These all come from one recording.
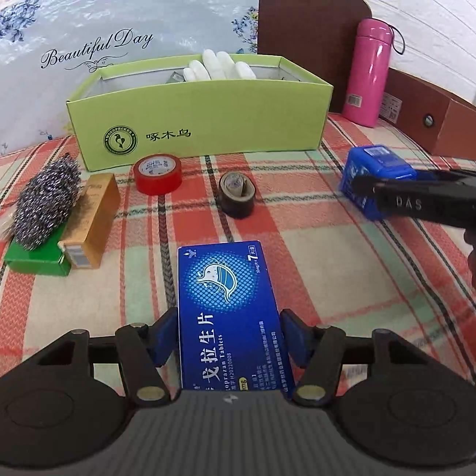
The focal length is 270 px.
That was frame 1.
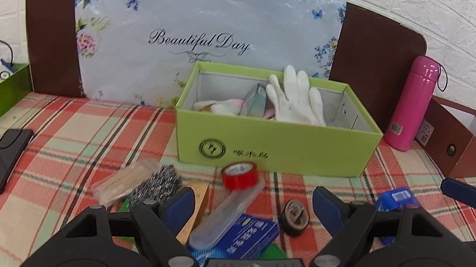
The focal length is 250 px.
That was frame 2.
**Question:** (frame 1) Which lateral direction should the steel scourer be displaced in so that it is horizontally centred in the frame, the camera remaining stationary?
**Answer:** Right.

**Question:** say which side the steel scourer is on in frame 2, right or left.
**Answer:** Left.

